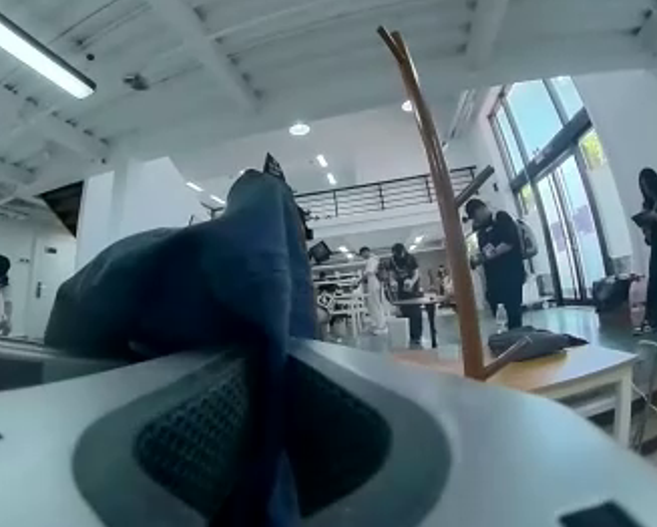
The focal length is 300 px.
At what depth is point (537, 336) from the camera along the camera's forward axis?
1430mm

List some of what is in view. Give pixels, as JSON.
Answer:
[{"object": "cloth", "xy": [205, 296]}]

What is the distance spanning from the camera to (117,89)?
191.9 centimetres

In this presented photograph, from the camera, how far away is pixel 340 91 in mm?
2288

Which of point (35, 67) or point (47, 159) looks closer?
point (35, 67)

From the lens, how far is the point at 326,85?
7.522ft

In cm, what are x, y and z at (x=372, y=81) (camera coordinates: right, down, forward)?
(41.5, -147.3, 223.4)

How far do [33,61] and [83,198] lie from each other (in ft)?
7.906

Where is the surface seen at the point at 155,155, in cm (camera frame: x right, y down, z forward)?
(-180.8, -109.0, 270.4)

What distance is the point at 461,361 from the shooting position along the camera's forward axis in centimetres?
162.4

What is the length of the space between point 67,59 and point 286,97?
6.136 ft

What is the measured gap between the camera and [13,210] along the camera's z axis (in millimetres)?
3432

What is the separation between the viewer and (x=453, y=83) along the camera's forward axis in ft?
7.021

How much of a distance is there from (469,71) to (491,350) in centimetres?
205.3

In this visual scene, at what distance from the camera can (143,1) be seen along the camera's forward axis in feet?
3.841

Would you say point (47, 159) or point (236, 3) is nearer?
point (236, 3)

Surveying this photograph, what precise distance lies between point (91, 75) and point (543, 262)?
7359 mm

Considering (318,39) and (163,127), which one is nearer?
(318,39)
